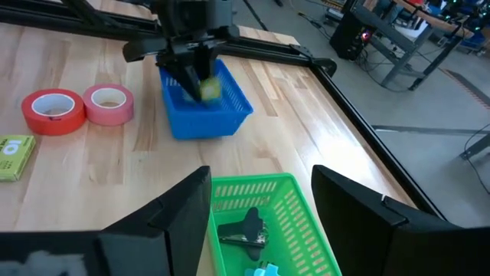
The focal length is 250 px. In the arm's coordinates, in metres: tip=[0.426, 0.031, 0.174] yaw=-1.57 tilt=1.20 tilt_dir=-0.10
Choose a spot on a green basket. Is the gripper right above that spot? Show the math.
Green basket: pixel (295, 222)
Going straight down, the gripper lands: below the picture
Offset right in the picture ≈ 0.091 m
Offset up in the picture ≈ 0.076 m
Picture right, in the arm's axes = (cos(yaw), sin(yaw)) = (cos(-1.57), sin(-1.57)) = (0.001, -1.000)
Picture up, in the arm's axes = (-sin(yaw), cos(yaw)) = (1.000, 0.001)
Move = offset right × picture right + offset up × picture up = 0.091 × (0.001, -1.000) + 0.076 × (1.000, 0.001) = (0.076, -0.091) m
Goal = tip + move = (0.426, 0.031) + (0.076, -0.091) = (0.502, -0.060) m
Distance to move = √(0.076² + (-0.091)²) = 0.119 m
Lined up (within 0.02 m)? 0.119 ≥ 0.02, so no
